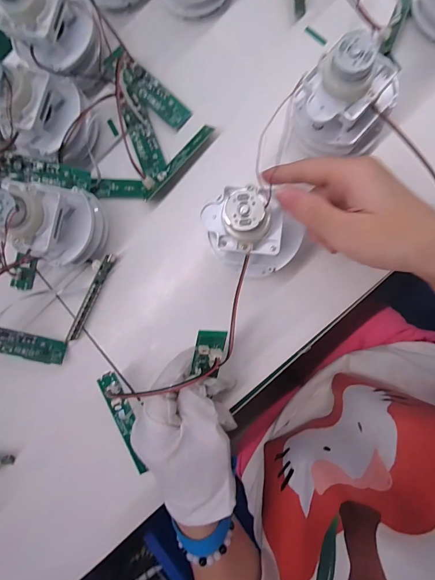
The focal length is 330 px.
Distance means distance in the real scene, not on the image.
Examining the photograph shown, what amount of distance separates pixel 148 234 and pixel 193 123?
6.08 inches

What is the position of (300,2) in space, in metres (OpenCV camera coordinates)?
(0.069, -0.237, 0.262)

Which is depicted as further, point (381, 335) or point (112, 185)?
point (381, 335)

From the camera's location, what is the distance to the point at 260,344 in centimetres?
27.7

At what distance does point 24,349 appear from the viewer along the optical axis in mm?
284

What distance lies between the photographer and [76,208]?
26.8cm

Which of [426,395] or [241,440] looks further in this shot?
[241,440]

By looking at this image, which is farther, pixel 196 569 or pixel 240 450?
pixel 240 450

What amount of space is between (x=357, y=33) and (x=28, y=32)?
236 mm

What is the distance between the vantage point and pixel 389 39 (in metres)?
0.252

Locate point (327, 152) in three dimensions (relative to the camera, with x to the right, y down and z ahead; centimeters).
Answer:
(8.3, -10.3, 24.2)

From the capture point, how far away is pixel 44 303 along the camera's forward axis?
0.312m

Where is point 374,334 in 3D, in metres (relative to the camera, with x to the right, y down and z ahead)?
(0.207, 0.058, 0.432)

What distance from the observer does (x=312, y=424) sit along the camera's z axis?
0.382 metres

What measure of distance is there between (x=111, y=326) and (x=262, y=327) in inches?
5.36

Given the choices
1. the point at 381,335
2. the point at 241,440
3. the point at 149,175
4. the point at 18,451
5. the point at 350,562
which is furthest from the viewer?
the point at 241,440

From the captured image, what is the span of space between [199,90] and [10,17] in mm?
173

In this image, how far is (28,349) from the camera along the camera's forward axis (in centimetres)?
28.5

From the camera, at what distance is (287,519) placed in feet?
0.985

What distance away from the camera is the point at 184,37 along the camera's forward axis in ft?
1.070

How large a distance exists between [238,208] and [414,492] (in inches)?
8.70

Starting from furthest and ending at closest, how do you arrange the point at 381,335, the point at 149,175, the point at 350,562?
1. the point at 381,335
2. the point at 149,175
3. the point at 350,562

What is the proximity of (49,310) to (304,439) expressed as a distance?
28.3cm
